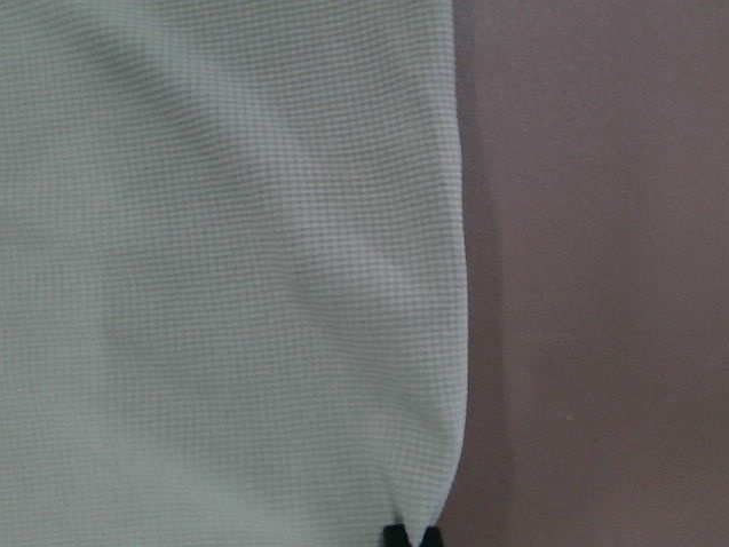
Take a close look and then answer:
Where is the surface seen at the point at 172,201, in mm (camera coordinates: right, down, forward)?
(-59, -22, 162)

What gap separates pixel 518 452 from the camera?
158mm

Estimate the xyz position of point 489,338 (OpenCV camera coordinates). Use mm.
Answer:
(37, 19, 158)

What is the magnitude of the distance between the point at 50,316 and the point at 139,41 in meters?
0.089

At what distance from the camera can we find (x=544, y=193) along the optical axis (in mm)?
156

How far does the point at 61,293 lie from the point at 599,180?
0.548 feet

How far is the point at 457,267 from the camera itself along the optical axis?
0.493 feet

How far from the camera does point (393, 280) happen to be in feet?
0.497

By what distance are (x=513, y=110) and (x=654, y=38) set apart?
46mm

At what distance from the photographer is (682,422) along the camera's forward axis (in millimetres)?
156

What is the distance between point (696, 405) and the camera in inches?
6.12

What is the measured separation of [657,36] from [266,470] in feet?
0.569

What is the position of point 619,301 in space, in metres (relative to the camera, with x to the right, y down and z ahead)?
(0.075, 0.008, 0.156)

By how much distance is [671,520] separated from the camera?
0.514ft

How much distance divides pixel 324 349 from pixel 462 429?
4.6 cm

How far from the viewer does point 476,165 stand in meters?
0.157

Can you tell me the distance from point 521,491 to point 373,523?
45 millimetres

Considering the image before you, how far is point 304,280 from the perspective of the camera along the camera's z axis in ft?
0.514
